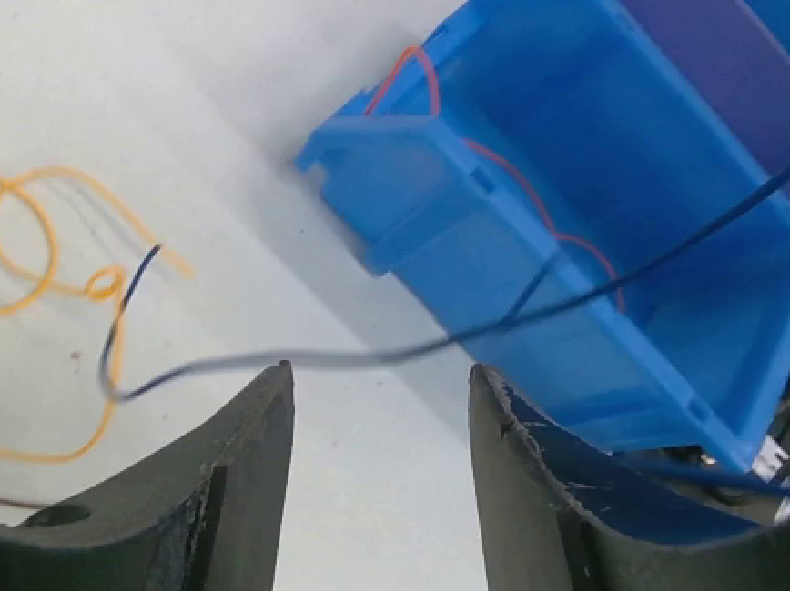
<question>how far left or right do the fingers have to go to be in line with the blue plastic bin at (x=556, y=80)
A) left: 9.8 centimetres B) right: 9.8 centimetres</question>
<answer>B) right: 9.8 centimetres</answer>
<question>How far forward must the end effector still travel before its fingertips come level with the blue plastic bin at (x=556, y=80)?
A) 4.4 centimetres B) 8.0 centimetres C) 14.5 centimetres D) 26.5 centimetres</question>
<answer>D) 26.5 centimetres</answer>
